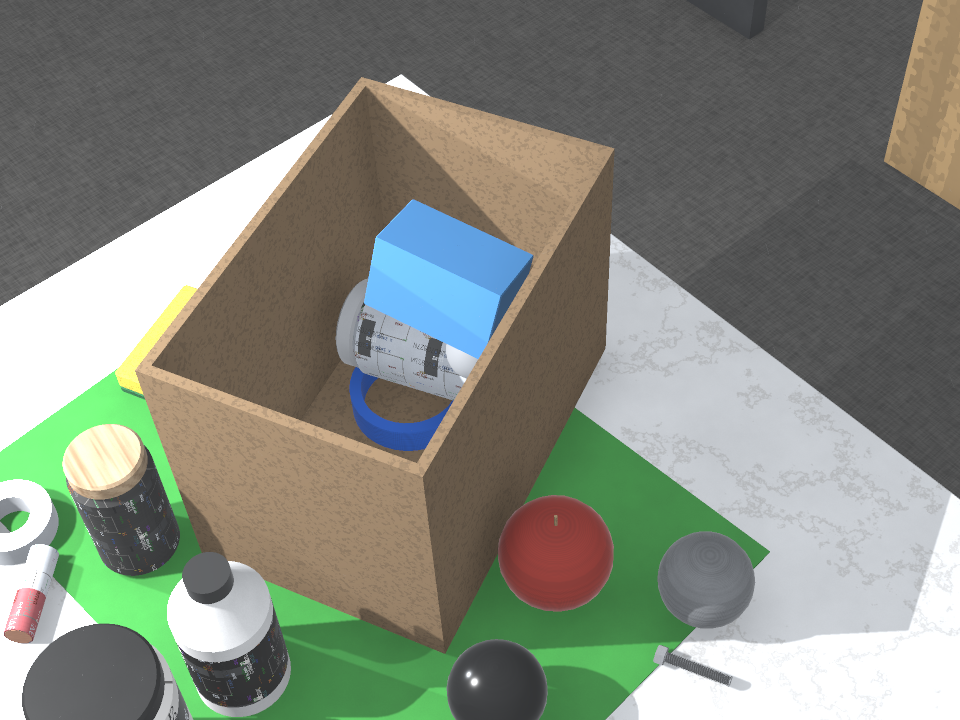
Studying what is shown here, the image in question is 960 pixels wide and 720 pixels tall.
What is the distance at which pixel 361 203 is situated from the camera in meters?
1.105

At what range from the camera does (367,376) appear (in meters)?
1.134

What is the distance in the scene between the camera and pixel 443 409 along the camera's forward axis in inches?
44.43

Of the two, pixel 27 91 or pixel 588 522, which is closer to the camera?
pixel 588 522

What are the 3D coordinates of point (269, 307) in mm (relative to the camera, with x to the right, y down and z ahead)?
(-150, -37, 1014)

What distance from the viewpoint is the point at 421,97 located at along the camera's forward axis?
3.396 ft

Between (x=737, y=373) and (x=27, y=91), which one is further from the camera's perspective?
(x=27, y=91)

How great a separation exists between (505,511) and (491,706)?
164mm

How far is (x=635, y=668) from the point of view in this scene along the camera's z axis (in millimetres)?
986

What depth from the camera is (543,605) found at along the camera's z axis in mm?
981

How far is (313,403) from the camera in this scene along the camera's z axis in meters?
1.137

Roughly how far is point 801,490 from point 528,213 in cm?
29.2

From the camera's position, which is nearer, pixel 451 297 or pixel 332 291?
pixel 451 297

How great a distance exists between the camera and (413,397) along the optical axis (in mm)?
1137

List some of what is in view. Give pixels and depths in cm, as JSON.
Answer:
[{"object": "bolt", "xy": [690, 666], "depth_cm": 97.5}, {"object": "box", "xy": [444, 277], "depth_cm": 94.6}]

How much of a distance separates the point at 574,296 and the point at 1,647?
1.571 ft

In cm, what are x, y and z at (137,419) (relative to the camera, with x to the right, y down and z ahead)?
(-27.3, 4.7, 113.8)

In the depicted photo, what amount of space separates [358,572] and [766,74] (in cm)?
160.0
